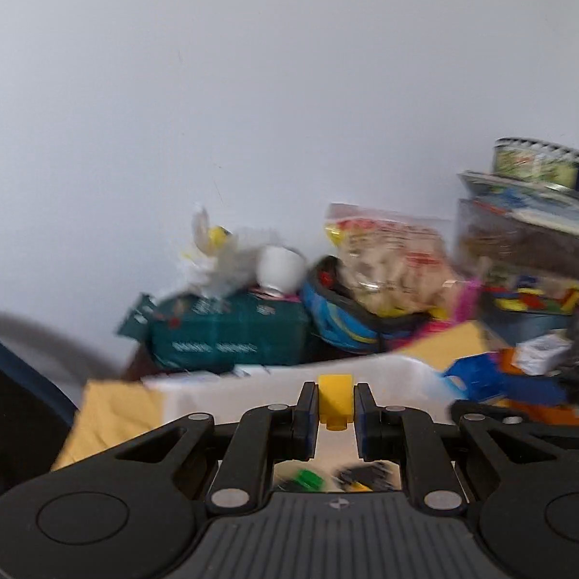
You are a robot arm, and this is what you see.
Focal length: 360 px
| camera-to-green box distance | 53.5cm |
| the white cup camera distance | 59.2cm |
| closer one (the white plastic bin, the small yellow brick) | the small yellow brick |
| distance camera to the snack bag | 58.2cm |
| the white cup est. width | 8.4cm |
